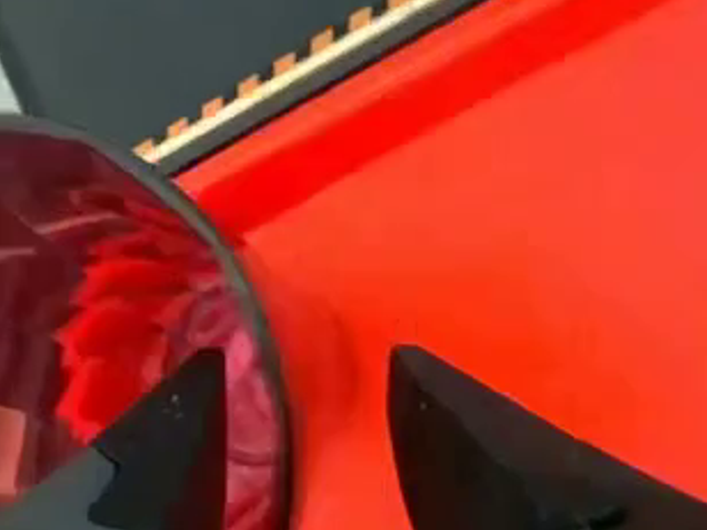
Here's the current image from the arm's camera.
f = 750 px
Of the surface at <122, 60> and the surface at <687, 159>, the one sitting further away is the surface at <122, 60>.
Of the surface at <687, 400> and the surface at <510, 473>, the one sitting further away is the surface at <687, 400>.
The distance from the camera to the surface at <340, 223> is 255 mm.
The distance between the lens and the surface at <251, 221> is 258 mm.
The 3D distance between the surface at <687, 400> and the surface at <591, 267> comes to 47 mm.
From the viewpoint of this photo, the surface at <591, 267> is 243 mm away.
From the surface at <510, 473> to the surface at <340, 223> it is 188 mm.
